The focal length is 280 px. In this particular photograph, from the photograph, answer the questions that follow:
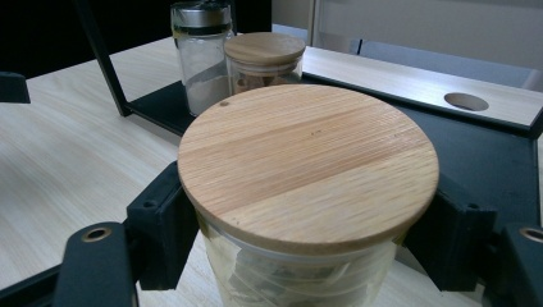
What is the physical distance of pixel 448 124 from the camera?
1.121 ft

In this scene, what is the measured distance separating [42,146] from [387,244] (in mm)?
383

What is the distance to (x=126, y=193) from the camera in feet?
0.846

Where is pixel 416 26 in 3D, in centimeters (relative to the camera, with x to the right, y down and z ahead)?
(86.3, -75.4, 163.6)

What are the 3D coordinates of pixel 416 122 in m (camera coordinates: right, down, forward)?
(0.182, -0.039, 0.347)

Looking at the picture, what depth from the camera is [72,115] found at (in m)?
0.370

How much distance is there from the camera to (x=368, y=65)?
0.518m

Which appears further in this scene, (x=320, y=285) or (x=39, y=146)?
(x=39, y=146)

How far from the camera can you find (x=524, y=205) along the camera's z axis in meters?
0.242

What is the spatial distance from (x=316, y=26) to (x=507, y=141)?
5.975ft

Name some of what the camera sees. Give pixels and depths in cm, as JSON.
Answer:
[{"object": "lid", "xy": [306, 160], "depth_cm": 7.8}]

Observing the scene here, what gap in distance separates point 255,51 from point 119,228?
21.3cm

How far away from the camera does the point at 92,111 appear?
0.377 m

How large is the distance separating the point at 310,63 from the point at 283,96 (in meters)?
0.442

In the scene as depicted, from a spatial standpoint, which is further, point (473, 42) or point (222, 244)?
point (473, 42)

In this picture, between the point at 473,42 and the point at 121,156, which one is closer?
the point at 121,156

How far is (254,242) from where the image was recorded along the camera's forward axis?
62mm

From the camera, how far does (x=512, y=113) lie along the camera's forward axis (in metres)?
0.374
